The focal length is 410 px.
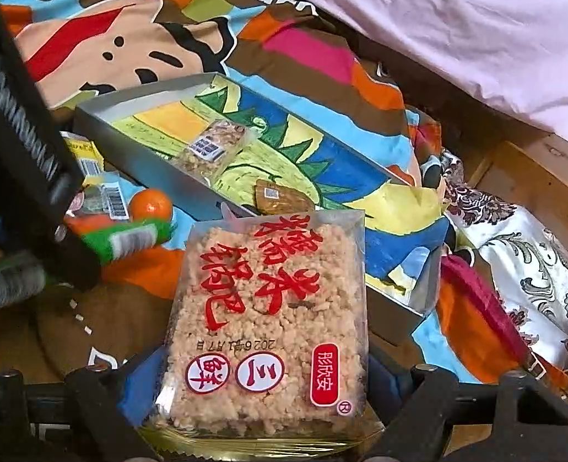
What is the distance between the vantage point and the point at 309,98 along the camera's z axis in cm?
58.3

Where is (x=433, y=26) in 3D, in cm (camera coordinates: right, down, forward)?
(27.4, -37.2, 64.8)

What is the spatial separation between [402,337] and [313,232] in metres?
0.176

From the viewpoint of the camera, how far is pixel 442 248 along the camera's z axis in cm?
38.1

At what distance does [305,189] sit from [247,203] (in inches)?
3.43

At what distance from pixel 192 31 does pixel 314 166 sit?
0.263 m

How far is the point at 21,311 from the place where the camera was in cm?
16.7

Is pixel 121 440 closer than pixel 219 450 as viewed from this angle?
Yes

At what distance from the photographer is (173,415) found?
0.109 meters

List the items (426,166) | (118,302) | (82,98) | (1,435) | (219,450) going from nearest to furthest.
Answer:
(1,435), (219,450), (118,302), (82,98), (426,166)

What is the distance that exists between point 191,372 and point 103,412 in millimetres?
50

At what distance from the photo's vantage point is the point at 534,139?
2.183 feet

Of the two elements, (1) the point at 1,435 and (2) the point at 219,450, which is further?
(2) the point at 219,450

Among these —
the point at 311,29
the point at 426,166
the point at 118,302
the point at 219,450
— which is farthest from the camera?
the point at 311,29

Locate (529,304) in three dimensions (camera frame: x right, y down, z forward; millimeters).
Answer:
(256, 73, 370)

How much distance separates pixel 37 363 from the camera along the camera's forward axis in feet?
0.492

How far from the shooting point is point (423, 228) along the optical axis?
1.466 feet

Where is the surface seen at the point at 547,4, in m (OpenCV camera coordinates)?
(0.501, -0.431, 0.573)

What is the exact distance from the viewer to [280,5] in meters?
0.632

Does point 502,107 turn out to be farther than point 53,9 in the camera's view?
Yes

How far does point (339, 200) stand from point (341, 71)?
28.2 cm

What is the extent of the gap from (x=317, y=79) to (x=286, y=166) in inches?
8.48

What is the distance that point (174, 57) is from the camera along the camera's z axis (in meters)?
0.492
